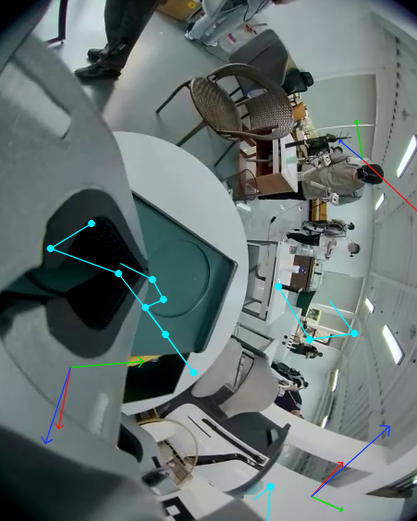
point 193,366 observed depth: 0.28 m.
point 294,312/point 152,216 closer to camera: Point 152,216.
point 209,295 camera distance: 0.17 m.
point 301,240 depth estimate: 2.63 m.
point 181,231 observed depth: 0.14 m.
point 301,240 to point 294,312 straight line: 1.82 m.
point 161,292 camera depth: 0.13 m.
